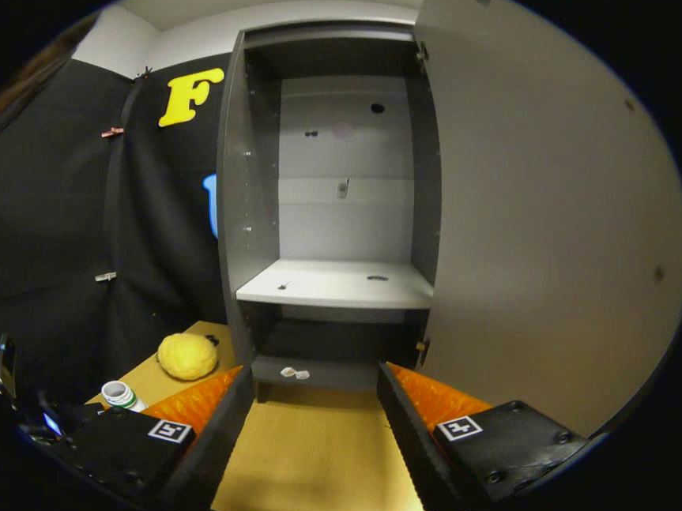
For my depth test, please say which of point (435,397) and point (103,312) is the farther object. point (103,312)
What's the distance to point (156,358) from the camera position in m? 0.489 meters
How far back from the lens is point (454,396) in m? 0.093 meters
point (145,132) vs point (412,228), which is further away point (145,132)
